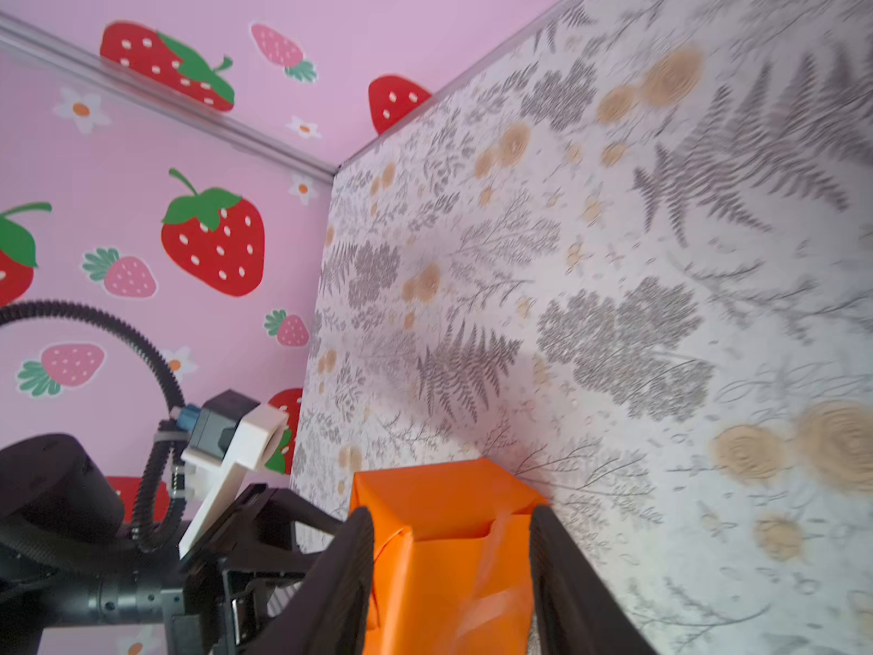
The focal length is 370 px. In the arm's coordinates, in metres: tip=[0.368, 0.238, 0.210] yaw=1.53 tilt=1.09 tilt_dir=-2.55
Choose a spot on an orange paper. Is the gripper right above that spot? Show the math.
Orange paper: at (452, 599)
Spot straight below the gripper: (695, 482)
Gap right in the picture ≈ -0.118 m
Gap up in the picture ≈ -0.062 m
Picture right, in the arm's axes = (cos(yaw), sin(yaw)) = (cos(1.53), sin(1.53)) = (0.041, 0.999)
Picture up, in the arm's axes = (-sin(yaw), cos(yaw)) = (-0.999, 0.041)
Move = gap right × picture right + gap up × picture up = -0.118 × (0.041, 0.999) + (-0.062) × (-0.999, 0.041) = (0.057, -0.120) m
Goal = tip + move = (0.368, 0.238) + (0.057, -0.120) = (0.425, 0.118) m
Length of the move = √(0.057² + (-0.120)²) = 0.133 m
Lined up (within 0.02 m)? 0.133 ≥ 0.02, so no
